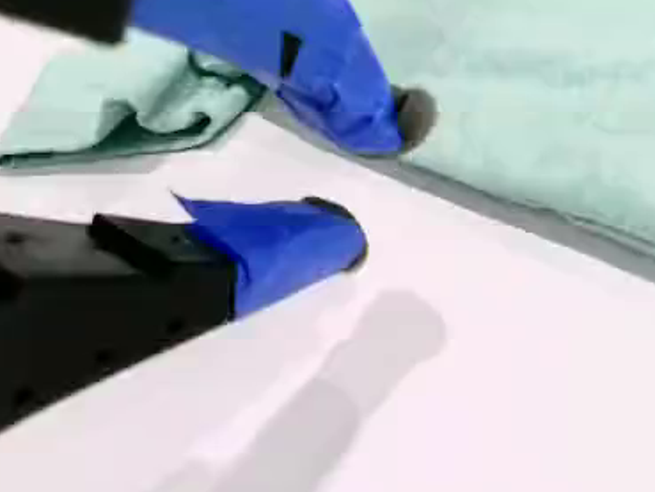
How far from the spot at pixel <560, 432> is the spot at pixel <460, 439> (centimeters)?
My estimate is 1.8 centimeters.
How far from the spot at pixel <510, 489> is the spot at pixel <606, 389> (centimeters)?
My estimate is 2.4 centimeters.
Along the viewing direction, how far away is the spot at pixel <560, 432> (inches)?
That's 4.8 inches.
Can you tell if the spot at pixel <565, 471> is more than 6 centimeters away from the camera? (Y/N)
Y
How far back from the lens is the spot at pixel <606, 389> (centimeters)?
It's roughly 12.3 centimeters from the lens.
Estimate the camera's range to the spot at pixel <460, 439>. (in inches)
It's about 5.1 inches away.
